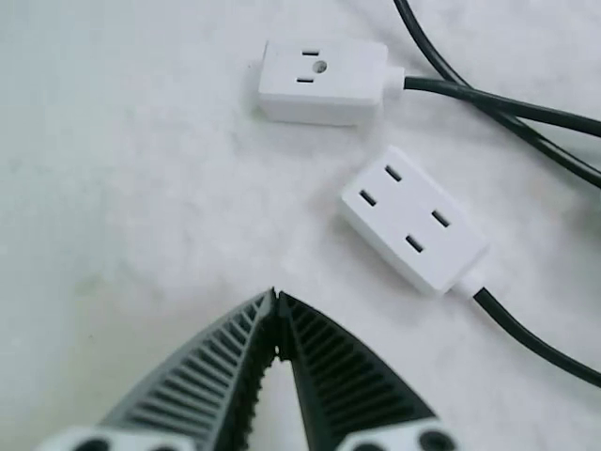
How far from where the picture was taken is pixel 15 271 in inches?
7.71

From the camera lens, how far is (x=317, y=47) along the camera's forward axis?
0.180m

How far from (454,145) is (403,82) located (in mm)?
33

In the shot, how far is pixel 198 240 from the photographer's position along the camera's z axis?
184mm

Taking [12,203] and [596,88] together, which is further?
[12,203]

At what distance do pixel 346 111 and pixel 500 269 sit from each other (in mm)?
85

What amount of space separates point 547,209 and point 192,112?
0.154 metres

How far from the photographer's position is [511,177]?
15.8 cm

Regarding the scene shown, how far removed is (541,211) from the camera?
15.3cm

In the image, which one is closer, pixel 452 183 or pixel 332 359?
pixel 332 359

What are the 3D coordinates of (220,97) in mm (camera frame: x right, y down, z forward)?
(-38, -61, 198)

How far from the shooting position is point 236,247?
17.9cm

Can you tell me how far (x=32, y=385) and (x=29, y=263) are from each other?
54 millimetres

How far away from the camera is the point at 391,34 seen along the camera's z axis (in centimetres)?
17.9

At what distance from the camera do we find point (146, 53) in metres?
0.215

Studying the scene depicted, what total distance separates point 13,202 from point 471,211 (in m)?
0.209

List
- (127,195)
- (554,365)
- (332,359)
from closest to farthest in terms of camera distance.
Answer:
(332,359) → (554,365) → (127,195)

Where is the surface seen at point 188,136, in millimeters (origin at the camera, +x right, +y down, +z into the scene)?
(-53, -43, 198)

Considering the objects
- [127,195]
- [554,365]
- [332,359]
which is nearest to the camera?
[332,359]

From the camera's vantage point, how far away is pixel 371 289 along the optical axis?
16.1 centimetres

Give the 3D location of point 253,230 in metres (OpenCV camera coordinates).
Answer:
(-0.020, 0.001, 0.179)

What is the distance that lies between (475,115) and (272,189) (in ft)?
0.283

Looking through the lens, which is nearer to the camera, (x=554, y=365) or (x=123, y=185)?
(x=554, y=365)
